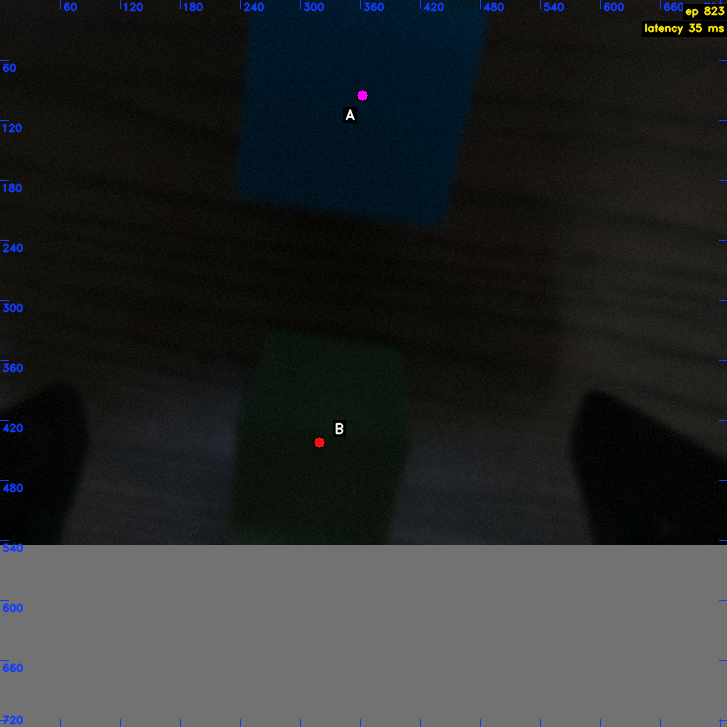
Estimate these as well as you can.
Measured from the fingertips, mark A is 0.059 meters away.
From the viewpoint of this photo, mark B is 0.083 meters away.
